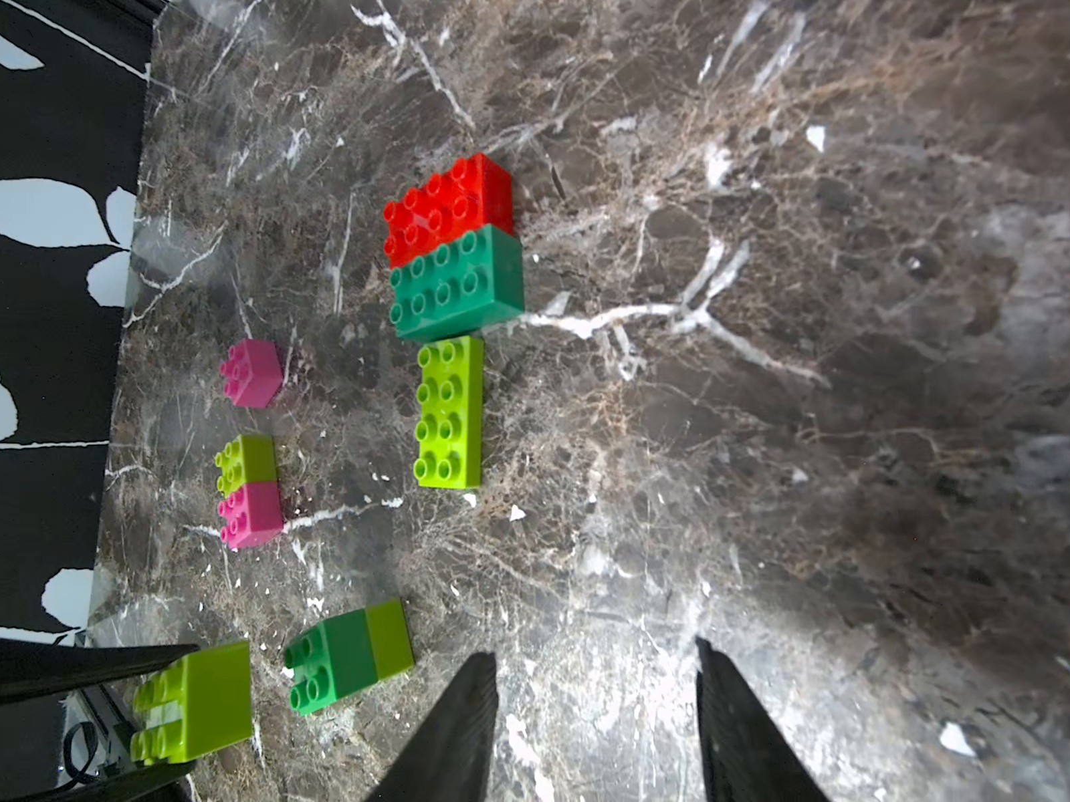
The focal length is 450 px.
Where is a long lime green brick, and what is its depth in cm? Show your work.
Pixel: (193, 700)
Endpoints: (133, 705), (250, 700)
Apparent size = √((250 - 133)² + (705 - 700)²) = 117 px
Real size ≈ 4.4 cm
Distance = focal length × real size / apparent size = 450 × 4.4 / 117 = 16.9 cm
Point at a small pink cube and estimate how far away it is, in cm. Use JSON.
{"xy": [251, 369], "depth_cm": 29.8}
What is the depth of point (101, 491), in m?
0.556
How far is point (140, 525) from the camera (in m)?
0.449
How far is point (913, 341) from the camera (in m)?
0.122
